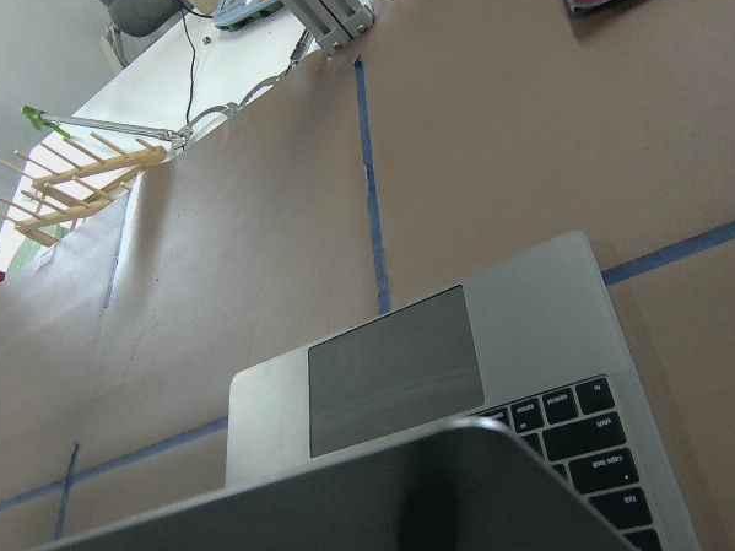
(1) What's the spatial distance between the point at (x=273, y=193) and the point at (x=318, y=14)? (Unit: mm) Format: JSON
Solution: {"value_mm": 187}
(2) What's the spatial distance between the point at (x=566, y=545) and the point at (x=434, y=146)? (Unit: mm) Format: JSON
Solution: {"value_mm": 381}
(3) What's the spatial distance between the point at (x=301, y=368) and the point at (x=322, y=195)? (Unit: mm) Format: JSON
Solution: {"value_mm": 175}
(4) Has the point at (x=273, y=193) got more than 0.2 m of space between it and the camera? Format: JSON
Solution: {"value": true}
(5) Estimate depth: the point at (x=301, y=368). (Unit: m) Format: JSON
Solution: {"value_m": 0.435}
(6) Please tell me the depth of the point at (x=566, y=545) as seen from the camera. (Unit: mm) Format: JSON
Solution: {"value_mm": 125}
